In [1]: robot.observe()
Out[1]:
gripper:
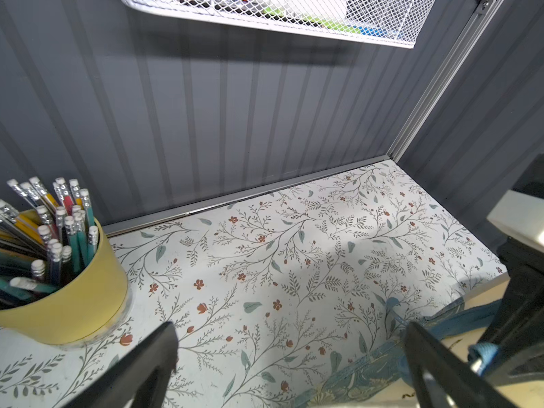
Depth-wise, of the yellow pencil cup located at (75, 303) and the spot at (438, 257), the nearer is the yellow pencil cup located at (75, 303).
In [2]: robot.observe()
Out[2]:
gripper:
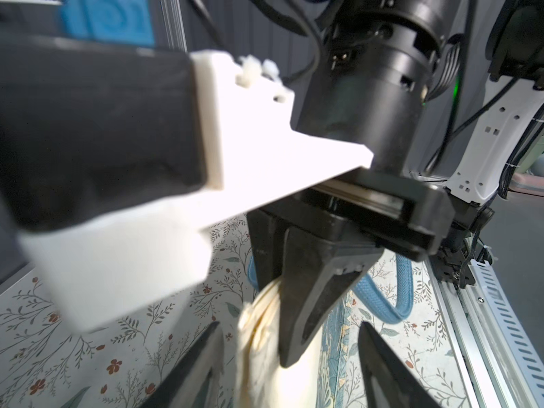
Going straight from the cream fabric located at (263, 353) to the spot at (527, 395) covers 17.5 inches.
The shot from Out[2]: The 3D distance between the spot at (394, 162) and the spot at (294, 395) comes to 4.7 inches.
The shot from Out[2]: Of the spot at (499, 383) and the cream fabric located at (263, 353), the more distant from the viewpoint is the spot at (499, 383).
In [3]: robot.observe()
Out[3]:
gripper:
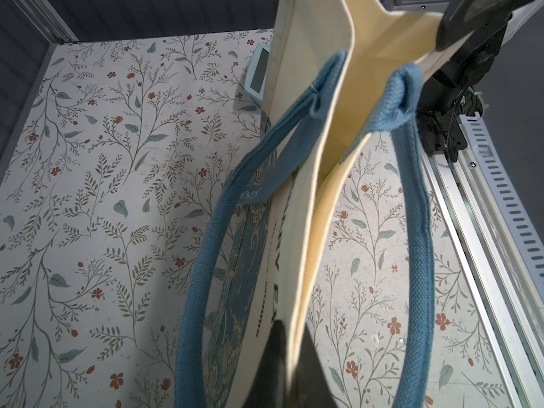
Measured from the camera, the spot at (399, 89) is 2.9 inches away.
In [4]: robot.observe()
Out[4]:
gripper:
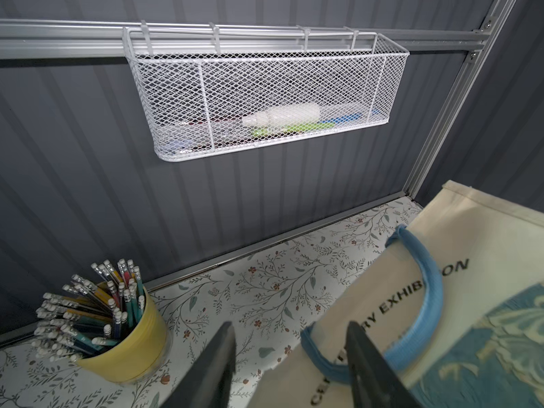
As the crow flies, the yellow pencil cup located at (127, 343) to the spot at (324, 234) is 19.7 inches.
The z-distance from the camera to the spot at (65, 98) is 12.6 inches.
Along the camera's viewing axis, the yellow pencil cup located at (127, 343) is 13.2 inches out.
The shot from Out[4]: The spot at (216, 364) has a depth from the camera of 2.9 inches.
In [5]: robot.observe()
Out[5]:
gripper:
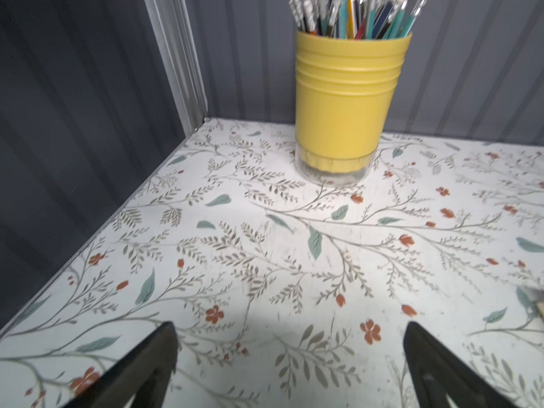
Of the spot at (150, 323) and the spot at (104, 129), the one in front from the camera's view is the spot at (150, 323).
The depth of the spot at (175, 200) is 11.8 inches.
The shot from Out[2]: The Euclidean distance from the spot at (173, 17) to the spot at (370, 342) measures 33.2 inches.
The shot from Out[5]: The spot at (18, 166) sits 9.8 inches from the camera.
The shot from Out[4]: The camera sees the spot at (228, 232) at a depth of 23.5 inches.
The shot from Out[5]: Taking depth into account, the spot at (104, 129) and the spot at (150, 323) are 10.4 inches apart.
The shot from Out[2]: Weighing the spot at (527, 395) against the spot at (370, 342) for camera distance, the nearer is the spot at (370, 342).
